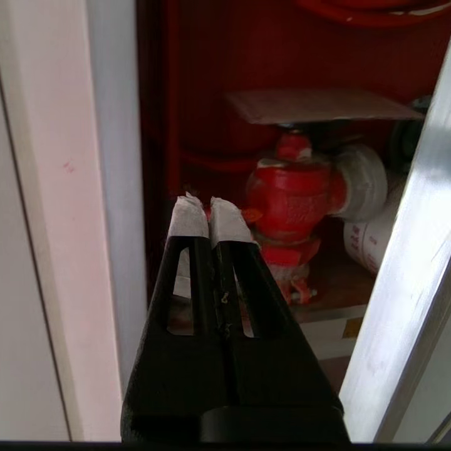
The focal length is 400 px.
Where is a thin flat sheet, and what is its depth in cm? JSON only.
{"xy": [321, 105], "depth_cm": 47.4}
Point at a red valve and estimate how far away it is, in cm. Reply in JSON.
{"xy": [289, 193], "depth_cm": 49.7}
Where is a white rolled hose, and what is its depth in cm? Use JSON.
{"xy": [370, 235], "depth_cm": 55.8}
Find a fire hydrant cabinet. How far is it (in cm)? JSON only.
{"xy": [208, 76], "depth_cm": 52.3}
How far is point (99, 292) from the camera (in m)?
0.654
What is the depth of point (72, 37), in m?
0.492
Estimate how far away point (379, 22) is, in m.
0.465
